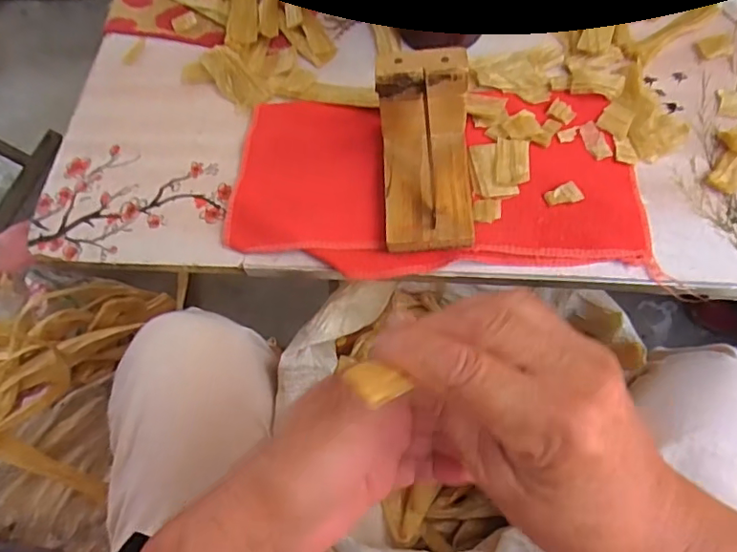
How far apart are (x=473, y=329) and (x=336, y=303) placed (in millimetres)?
253

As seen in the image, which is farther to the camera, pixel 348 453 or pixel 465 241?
pixel 465 241

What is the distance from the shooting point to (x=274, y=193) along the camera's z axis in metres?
0.411

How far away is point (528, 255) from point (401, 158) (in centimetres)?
11.4

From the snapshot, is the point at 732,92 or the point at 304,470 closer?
the point at 304,470

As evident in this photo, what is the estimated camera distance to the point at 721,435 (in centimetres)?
31.6

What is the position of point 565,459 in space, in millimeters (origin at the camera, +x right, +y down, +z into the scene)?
(63, 58, 171)

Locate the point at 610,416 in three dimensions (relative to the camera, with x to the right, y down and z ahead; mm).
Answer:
(79, 46, 175)

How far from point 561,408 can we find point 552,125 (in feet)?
0.970

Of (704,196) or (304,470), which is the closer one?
(304,470)

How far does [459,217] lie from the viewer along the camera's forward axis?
14.60 inches

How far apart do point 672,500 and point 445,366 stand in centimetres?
10.1

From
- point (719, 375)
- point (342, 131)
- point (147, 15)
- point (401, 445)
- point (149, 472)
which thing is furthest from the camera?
point (147, 15)

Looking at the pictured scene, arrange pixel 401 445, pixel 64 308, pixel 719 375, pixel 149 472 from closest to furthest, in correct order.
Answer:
1. pixel 401 445
2. pixel 719 375
3. pixel 149 472
4. pixel 64 308

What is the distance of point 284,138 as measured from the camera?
0.429m

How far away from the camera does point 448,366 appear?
7.32 inches

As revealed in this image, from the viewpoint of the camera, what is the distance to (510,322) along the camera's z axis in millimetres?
193

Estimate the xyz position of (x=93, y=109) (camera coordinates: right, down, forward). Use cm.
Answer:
(-23.6, -14.4, 49.4)

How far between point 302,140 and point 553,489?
0.324m

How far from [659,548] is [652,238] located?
231 millimetres

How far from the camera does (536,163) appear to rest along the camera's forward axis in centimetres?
39.6

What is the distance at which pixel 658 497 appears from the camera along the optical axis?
19.3cm

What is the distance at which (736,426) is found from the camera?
1.034 ft
